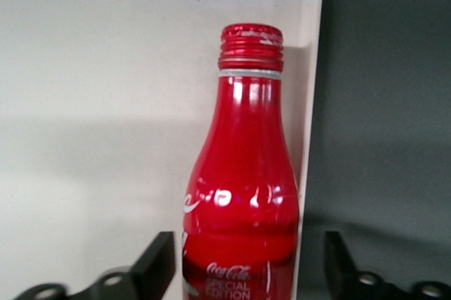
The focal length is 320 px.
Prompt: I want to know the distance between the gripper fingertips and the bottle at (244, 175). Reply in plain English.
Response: Around 4.1 cm, I'd say.

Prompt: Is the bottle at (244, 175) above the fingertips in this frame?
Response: Yes.

